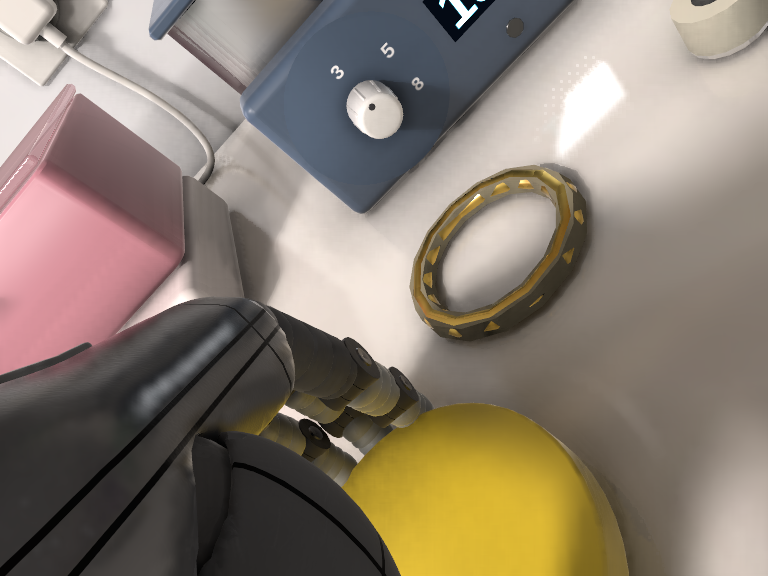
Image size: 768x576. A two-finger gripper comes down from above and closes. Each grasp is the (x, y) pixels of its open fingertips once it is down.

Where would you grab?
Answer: [[405, 342], [594, 153]]

